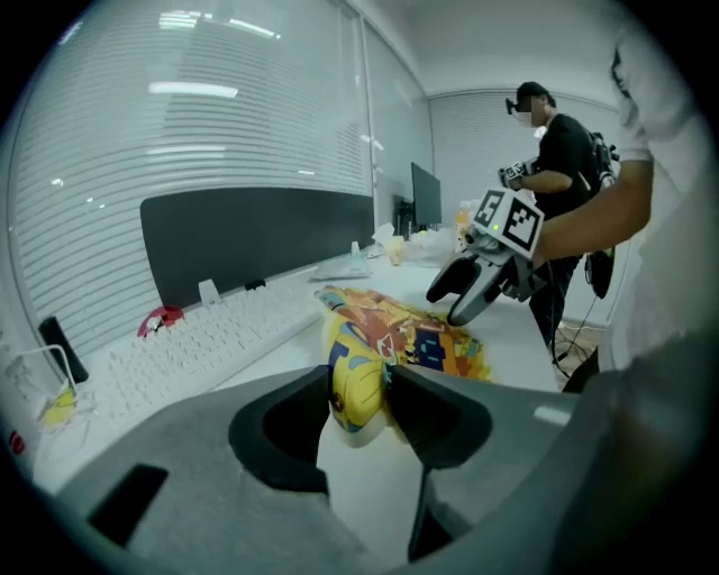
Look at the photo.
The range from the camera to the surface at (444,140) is 56.2 in.
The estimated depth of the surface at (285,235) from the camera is 17.9 in.
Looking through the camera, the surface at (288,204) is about 17.1 in away.
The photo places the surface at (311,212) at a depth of 19.9 in.
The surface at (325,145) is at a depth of 20.6 in.
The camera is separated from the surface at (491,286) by 7.0 in.
